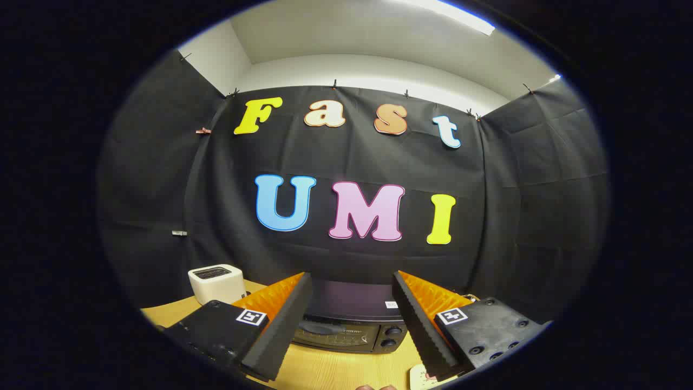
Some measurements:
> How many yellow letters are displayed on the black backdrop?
Two
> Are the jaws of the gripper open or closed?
Open
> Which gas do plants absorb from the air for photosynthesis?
Plants absorb carbon dioxide for photosynthesis.
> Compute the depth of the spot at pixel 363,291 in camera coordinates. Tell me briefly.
I'd say 0.459 meters.
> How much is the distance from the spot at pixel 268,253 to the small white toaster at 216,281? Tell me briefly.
Best guess: 0.399 meters.
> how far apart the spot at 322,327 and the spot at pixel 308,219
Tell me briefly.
Somewhere around 0.573 meters.
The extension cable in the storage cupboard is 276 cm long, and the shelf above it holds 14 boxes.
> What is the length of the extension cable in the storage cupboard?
276 cm
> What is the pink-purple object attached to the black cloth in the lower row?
It is a large letter M.
